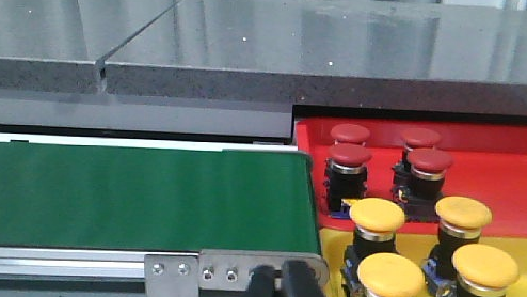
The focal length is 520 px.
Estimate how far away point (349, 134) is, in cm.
49.0
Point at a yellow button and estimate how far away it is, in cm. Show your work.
Pixel: (388, 275)
Edges: (362, 262), (418, 290)
Apparent span = √((418 − 362)² + (290 − 262)²) = 63 px
Physical span ≈ 3.6 cm
Distance from the camera = focal length × physical span ÷ apparent span = 520 × 3.6 ÷ 63 = 29.7 cm
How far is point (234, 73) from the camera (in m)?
0.60
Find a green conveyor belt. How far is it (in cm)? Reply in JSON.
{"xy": [6, 193], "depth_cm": 37.8}
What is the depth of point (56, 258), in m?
0.33
